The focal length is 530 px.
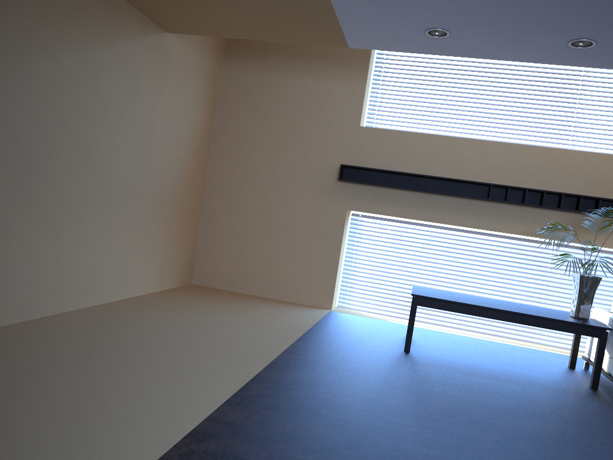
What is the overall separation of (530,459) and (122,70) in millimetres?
4848

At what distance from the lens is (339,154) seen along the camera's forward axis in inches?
286

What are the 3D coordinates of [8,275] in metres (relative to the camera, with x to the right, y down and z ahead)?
(-2.37, 0.25, 4.22)

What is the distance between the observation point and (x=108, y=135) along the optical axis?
5215 millimetres

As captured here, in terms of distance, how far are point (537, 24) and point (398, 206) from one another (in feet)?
10.4

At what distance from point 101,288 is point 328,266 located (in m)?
3.03

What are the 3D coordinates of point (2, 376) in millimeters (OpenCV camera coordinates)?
(-1836, 800, 3207)

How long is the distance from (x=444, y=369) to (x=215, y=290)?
360cm

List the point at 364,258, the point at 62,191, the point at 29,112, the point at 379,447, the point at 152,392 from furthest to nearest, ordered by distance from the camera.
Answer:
the point at 364,258 > the point at 62,191 > the point at 29,112 > the point at 152,392 > the point at 379,447

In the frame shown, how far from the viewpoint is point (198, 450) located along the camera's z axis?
104 inches

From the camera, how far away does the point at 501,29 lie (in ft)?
14.7

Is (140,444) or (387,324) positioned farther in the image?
(387,324)

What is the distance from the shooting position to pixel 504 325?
23.6 feet

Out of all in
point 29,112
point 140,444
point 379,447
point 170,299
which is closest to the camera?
point 140,444

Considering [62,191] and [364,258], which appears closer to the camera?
[62,191]

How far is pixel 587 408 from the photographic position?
4391 mm

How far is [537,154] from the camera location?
6.72m

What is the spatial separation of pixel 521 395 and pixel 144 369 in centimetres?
309

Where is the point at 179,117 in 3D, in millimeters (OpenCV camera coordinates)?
(-1572, -1567, 6589)

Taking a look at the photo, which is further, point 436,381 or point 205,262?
point 205,262

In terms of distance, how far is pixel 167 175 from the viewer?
21.4 ft

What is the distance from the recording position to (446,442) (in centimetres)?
322

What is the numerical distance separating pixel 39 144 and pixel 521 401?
4450 mm
